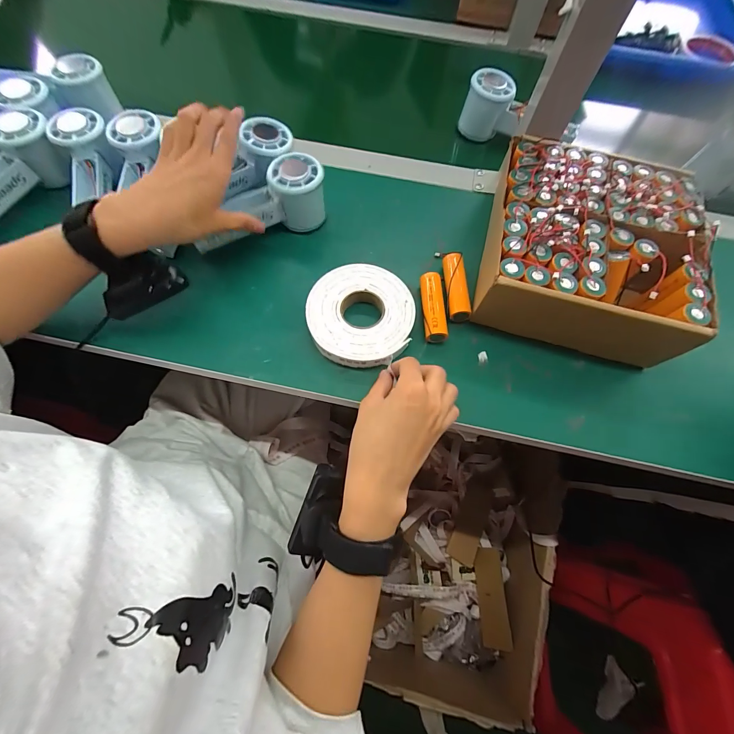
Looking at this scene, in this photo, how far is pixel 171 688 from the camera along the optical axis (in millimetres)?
144

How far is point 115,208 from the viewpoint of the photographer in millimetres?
270

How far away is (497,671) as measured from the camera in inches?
24.91

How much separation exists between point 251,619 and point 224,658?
0.125 ft

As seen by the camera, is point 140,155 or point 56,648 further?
point 140,155

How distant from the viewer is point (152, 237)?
0.286 meters

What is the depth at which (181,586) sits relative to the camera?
0.182 metres

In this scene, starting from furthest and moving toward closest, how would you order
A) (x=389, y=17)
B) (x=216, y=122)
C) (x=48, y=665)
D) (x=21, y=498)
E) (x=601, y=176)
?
(x=389, y=17), (x=601, y=176), (x=216, y=122), (x=21, y=498), (x=48, y=665)

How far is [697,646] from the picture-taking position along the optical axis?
430 mm

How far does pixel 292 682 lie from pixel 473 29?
89.3cm

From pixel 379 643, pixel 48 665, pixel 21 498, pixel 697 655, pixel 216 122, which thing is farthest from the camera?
pixel 379 643

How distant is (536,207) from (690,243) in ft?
0.444

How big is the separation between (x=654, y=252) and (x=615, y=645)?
1.061 m

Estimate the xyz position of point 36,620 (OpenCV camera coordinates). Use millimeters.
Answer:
(-141, 108, 143)

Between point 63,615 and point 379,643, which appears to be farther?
point 379,643

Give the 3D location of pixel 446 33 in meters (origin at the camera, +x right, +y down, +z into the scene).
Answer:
(0.139, -0.577, 0.583)

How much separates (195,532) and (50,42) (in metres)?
1.135

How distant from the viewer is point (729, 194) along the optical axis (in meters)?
0.423

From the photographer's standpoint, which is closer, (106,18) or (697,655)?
(697,655)

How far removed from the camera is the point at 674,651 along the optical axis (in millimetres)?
451

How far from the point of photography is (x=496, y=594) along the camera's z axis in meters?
0.686

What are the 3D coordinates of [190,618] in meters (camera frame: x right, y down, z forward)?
(-0.090, 0.128, 0.171)

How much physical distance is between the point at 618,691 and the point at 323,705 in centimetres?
102.1
